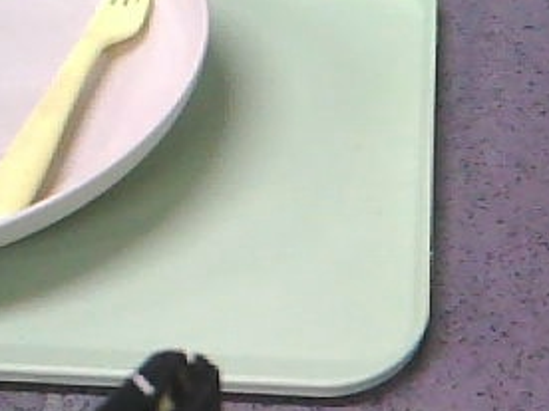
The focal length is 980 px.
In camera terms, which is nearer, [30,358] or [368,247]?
[30,358]

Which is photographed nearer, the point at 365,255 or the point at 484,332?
the point at 484,332

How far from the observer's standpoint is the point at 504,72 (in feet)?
1.453

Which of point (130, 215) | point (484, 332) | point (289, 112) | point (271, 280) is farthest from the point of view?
point (289, 112)

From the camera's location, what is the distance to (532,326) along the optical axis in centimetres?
33.9

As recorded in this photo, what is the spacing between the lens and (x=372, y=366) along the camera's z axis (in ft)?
1.049

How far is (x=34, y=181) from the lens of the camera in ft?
1.284

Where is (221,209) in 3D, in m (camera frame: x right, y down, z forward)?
(-0.020, 0.001, 0.387)

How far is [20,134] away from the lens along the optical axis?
41.3cm

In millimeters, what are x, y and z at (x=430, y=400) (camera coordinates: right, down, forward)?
(51, 64, 320)

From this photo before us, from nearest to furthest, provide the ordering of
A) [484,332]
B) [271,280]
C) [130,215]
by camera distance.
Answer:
[484,332]
[271,280]
[130,215]

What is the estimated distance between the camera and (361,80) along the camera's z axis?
0.440m

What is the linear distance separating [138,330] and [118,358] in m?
0.012

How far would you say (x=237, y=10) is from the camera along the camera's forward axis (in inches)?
19.15

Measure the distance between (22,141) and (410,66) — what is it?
6.72 inches

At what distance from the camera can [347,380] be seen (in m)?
0.316

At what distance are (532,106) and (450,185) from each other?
6.5 cm

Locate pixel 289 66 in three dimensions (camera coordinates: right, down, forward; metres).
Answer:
(0.007, -0.064, 0.450)

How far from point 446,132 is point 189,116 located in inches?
4.38

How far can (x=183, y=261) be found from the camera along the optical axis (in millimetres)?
370

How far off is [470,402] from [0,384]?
154 mm

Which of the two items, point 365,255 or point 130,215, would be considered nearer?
point 365,255
